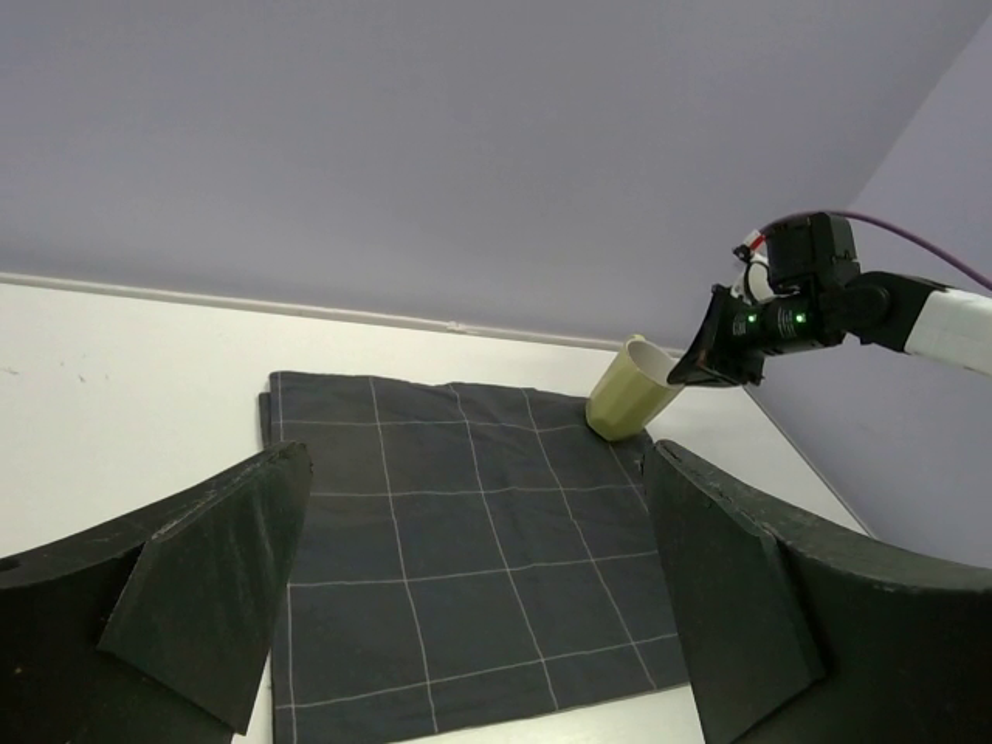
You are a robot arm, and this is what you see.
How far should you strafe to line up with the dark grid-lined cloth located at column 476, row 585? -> Something like 0.6 inches to the left.
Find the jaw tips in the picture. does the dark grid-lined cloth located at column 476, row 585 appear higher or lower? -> In the picture, the dark grid-lined cloth located at column 476, row 585 appears lower than the jaw tips.
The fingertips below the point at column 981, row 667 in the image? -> No.
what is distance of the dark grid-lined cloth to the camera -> About 20.5 inches from the camera.
